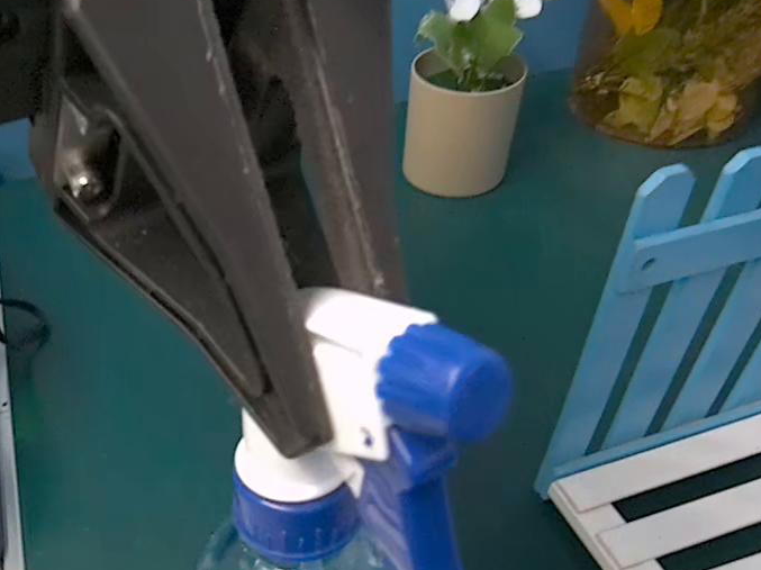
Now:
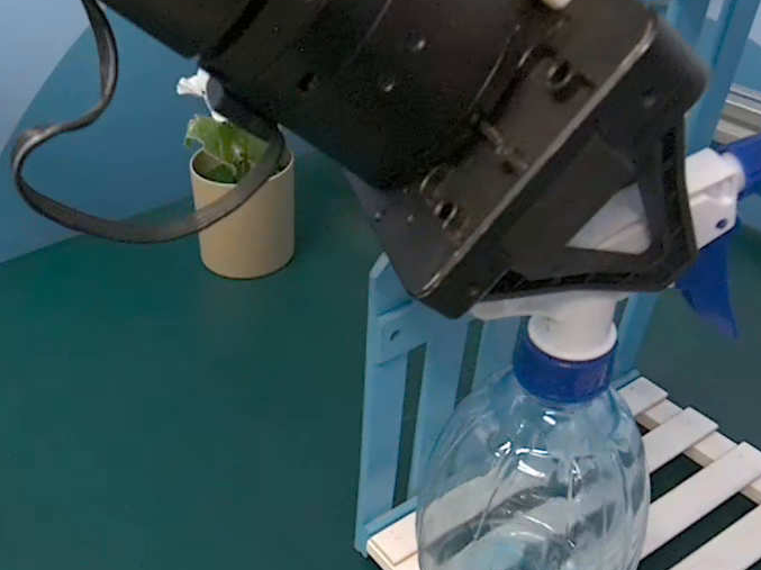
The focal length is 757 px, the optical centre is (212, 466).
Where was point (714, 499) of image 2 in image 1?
out of view
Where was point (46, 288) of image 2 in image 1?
hidden
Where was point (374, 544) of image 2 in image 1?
[559, 488]
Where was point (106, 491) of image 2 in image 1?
hidden
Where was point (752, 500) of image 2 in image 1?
out of view
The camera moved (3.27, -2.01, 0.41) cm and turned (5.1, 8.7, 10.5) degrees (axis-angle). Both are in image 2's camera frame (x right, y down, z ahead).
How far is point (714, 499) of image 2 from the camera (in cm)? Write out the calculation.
Match in image 1: out of view, so can't triangulate
Estimated depth ≈ 40.9 cm
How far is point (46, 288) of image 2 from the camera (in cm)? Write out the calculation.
Match in image 1: hidden, so can't triangulate
Estimated depth ≈ 64.3 cm
